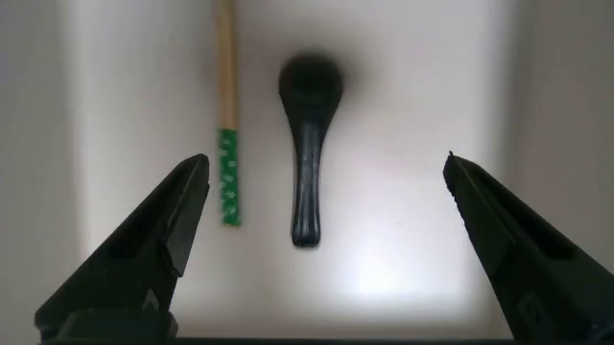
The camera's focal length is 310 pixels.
Which one is closer to the lens, the black spoon at column 307, row 154 or the spot at column 426, row 314, in this image?
the black spoon at column 307, row 154

Quick one: depth of the spot at column 380, row 34?
21.8 centimeters

Could you estimate how far the spot at column 119, row 113 is from the camera?
23.3 centimeters

i need the depth for the spot at column 461, row 135
24.2 centimeters

distance from camera to the spot at column 347, row 120?
23.8 centimeters

Camera-to-spot at column 278, row 154 range?
24.5 centimeters

